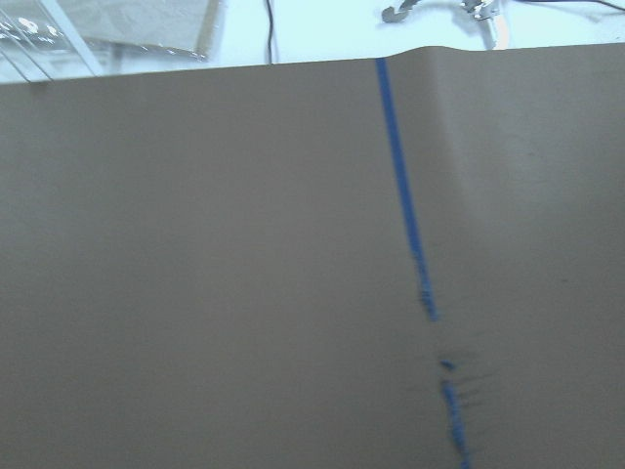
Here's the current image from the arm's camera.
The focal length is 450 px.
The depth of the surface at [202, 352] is 0.367 m.
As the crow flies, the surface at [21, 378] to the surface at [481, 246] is 0.395 m.
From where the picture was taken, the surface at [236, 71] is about 0.449 m away.
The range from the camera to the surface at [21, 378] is 0.365 m.
